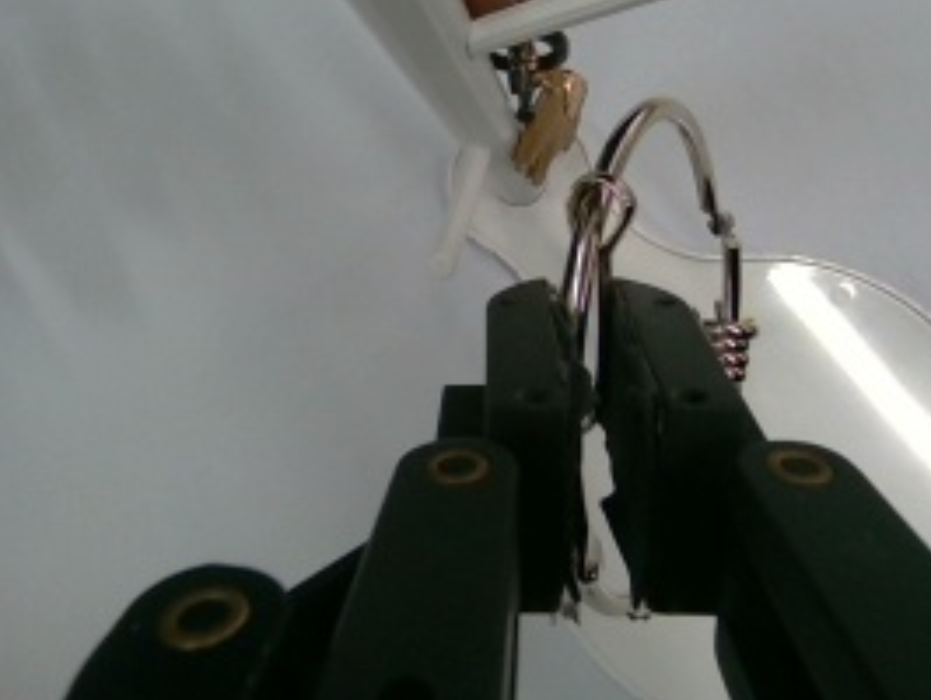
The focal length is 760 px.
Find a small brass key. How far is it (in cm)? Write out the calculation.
Position in the image: (547, 138)
Endpoints: (533, 178), (566, 72)
Size in pixels = √((566 - 533)² + (178 - 72)²) = 111 px
Physical size ≈ 3.6 cm
Distance from the camera = focal length × physical size / size in pixels = 760 × 3.6 / 111 = 24.6 cm
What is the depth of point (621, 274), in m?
0.285
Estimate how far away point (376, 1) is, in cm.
14.3
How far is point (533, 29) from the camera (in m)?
0.155
